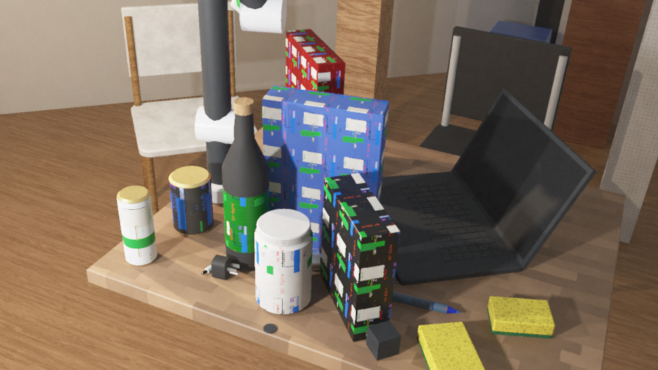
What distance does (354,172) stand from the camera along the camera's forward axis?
1.129 m

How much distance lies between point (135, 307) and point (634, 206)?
6.454 feet

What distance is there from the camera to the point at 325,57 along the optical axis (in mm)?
1271

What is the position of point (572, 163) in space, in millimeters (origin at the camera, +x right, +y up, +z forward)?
(413, 37, 1152)

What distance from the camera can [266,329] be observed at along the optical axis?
1044 mm

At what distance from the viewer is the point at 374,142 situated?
3.580 feet

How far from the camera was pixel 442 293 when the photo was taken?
3.726ft

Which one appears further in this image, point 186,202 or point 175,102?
point 175,102

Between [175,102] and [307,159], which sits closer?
[307,159]

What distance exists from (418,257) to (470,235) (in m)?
0.128

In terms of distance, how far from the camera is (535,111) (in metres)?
2.473

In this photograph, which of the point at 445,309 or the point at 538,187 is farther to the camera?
the point at 538,187

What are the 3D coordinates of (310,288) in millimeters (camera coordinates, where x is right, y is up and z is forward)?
(-30, -166, 1085)

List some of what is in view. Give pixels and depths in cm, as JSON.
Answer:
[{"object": "bottle", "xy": [244, 188], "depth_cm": 107.7}, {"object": "jar", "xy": [283, 261], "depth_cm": 101.4}, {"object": "box", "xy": [320, 147], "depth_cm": 112.0}, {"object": "cube", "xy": [383, 340], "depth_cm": 98.4}]

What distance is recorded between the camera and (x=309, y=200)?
46.41 inches

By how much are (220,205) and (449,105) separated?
58.36 inches

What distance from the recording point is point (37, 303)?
2370 mm

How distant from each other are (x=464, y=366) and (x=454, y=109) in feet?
5.807
